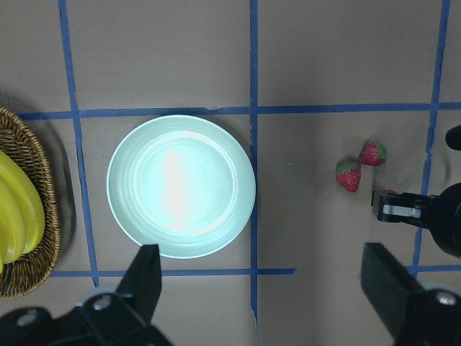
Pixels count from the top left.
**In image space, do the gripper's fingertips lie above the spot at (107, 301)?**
Yes.

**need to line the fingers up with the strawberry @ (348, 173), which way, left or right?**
The answer is right.

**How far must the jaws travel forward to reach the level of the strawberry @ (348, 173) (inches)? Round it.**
Around 11 in forward.

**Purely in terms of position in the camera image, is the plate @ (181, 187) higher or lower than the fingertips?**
The plate @ (181, 187) is higher in the camera image.

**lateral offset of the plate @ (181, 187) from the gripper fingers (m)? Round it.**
0.09 m to the left to line up with the plate @ (181, 187).

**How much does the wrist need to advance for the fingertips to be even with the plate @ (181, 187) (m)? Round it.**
About 0.30 m along the axis.

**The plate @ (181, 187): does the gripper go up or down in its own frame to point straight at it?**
In the gripper frame, pointing straight at the plate @ (181, 187) requires the gripper to move down.

